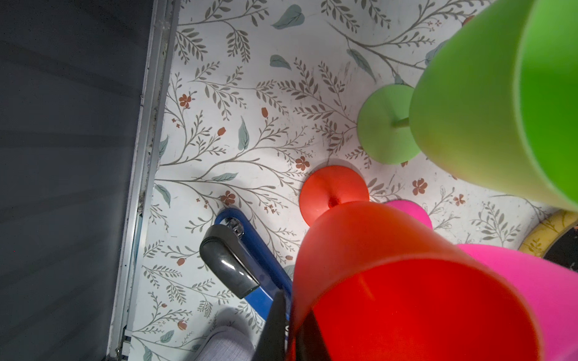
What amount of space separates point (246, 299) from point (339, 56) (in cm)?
24.1

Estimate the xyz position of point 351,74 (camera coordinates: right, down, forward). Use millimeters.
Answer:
(63, -100, 214)

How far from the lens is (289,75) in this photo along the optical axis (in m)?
0.22

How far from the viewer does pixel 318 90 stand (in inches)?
8.54

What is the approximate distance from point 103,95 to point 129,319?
0.26 meters

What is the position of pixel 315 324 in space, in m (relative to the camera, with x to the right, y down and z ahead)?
(0.009, 0.046, 0.072)

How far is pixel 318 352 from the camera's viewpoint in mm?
61

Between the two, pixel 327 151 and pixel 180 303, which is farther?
pixel 180 303

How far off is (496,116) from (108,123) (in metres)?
0.32

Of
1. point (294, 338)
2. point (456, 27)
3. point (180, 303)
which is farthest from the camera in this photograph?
point (180, 303)

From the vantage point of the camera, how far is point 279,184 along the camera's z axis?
23.2 centimetres

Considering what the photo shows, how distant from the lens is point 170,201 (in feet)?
0.78

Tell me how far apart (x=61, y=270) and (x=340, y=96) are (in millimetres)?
338

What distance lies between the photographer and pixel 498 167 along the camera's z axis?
2.85 inches

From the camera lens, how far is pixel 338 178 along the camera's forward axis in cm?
22.0

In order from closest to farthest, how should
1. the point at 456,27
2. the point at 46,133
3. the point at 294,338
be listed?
the point at 294,338, the point at 46,133, the point at 456,27

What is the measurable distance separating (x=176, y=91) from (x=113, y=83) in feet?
0.24

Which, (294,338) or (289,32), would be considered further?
(289,32)

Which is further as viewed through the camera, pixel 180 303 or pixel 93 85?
pixel 180 303

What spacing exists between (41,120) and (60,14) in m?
0.08

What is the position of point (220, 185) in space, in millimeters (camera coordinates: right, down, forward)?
(-76, 6, 235)

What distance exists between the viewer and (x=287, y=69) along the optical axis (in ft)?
0.71

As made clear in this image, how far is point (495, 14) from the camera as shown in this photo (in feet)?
0.22
